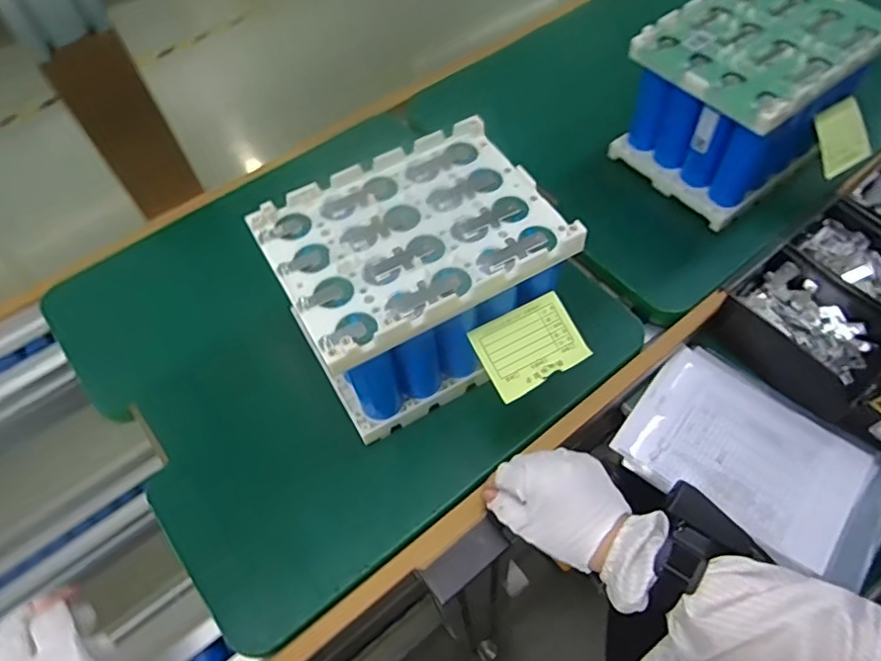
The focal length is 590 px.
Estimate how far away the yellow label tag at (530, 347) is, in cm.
51.3
